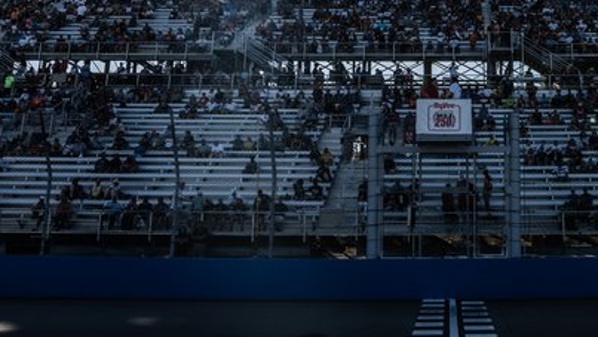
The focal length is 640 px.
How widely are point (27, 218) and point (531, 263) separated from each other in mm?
13143

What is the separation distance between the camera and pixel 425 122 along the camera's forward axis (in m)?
13.7

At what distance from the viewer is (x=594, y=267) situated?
1342 cm

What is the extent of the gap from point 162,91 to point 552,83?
1571cm

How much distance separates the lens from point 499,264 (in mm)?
13792

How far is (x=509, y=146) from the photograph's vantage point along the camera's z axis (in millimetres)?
13253

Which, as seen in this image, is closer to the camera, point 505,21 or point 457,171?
point 457,171

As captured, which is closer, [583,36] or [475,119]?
[475,119]

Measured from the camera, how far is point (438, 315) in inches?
447

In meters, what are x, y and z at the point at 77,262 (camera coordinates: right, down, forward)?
(-4.71, 2.04, 15.89)

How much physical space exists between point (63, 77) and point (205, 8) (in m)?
8.49

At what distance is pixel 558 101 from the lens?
2281 cm

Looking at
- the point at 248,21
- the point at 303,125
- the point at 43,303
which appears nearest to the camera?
the point at 43,303

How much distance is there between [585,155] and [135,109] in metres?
16.9

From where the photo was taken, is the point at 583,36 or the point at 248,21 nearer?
the point at 583,36

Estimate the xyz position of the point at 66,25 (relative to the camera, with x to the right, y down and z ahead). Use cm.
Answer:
(-1108, -711, 3486)

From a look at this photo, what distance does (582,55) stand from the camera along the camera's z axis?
26411mm

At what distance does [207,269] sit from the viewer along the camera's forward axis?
15.2 metres

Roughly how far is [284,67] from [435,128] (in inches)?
630

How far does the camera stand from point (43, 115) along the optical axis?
84.0ft

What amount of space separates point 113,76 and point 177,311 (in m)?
19.7

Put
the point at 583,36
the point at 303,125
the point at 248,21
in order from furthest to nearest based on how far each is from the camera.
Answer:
the point at 248,21, the point at 583,36, the point at 303,125

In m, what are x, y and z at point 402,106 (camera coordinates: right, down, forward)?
(4.03, -2.41, 24.61)
